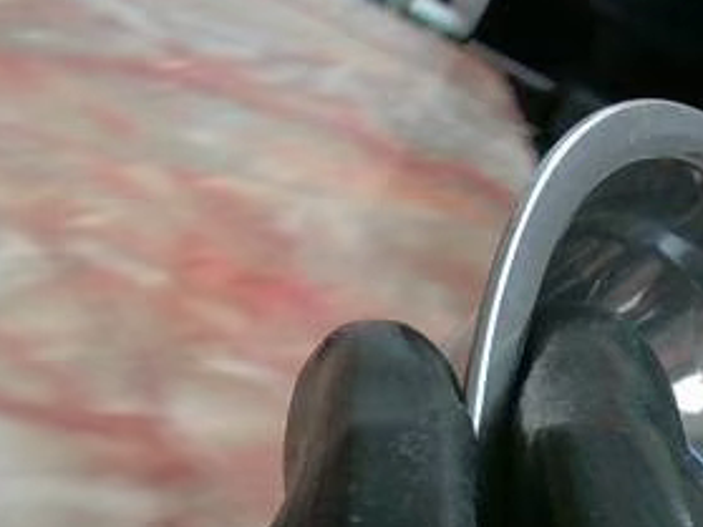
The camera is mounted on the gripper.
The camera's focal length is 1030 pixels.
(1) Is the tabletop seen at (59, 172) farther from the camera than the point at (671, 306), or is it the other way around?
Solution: The tabletop seen at (59, 172).
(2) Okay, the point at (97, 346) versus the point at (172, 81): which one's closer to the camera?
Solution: The point at (97, 346).
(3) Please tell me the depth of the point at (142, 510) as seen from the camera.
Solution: Approximately 26.6 centimetres.
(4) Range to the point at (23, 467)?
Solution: Approximately 26.0 centimetres.
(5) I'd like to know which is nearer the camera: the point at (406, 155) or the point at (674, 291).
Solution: The point at (674, 291).
